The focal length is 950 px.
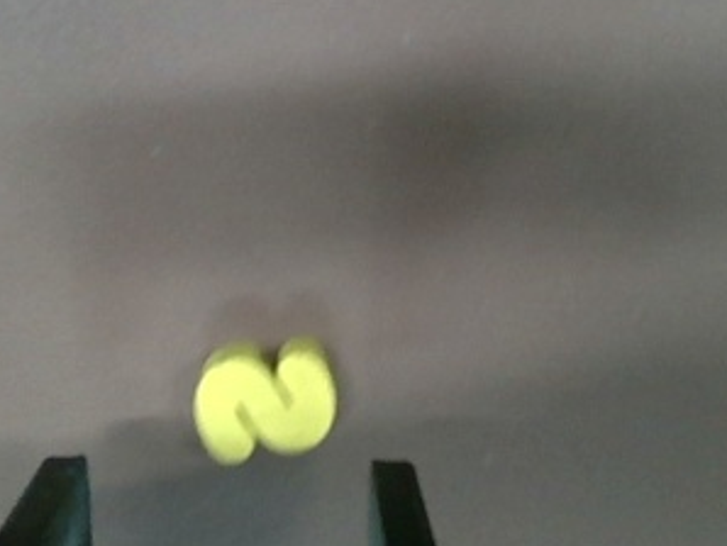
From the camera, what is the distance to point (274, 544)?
0.612 feet

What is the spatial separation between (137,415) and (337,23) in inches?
3.17

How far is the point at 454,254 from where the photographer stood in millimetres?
169

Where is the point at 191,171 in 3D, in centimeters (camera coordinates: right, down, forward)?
(-3.0, -1.7, 16.1)

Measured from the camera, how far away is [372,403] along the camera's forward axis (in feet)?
0.58

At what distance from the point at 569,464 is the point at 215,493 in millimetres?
67

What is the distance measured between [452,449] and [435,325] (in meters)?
0.03

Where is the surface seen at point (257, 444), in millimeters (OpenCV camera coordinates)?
(-20, 32, 179)

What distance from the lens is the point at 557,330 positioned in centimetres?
17.5

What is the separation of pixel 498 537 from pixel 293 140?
0.09 meters

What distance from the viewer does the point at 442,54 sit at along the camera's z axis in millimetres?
157

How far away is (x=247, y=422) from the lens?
0.17 metres

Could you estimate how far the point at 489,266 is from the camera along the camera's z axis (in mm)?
170

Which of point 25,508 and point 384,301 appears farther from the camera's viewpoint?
point 384,301

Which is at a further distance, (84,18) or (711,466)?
(711,466)

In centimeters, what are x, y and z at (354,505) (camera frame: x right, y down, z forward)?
(-0.2, 4.4, 18.5)

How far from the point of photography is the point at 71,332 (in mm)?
169

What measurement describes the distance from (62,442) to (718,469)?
4.84 inches

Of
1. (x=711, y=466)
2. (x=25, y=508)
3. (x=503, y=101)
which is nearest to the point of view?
(x=25, y=508)

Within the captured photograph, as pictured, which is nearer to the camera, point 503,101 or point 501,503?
point 503,101

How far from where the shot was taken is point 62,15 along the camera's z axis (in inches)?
5.93

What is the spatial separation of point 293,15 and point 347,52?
11mm

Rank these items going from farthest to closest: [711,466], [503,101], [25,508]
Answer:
[711,466]
[503,101]
[25,508]
